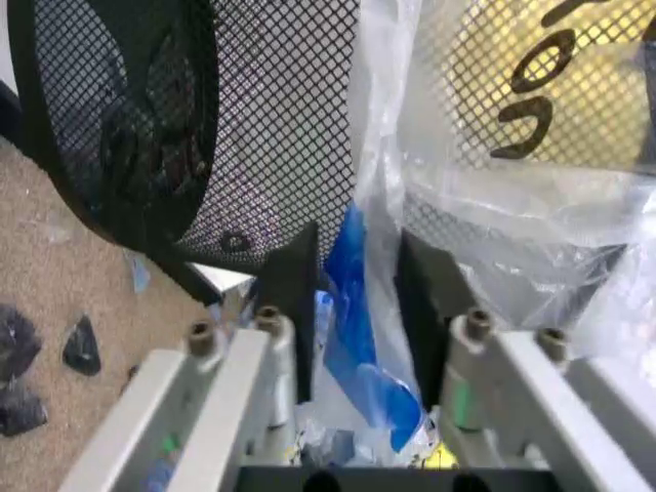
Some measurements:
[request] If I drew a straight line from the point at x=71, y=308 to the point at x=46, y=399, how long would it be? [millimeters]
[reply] 96
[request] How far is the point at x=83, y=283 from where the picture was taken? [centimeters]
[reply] 48
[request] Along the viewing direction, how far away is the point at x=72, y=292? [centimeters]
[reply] 46
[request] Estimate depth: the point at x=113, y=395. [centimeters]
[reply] 48
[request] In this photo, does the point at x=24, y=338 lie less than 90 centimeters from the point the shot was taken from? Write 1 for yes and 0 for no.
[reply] 1
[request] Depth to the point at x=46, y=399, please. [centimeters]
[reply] 40
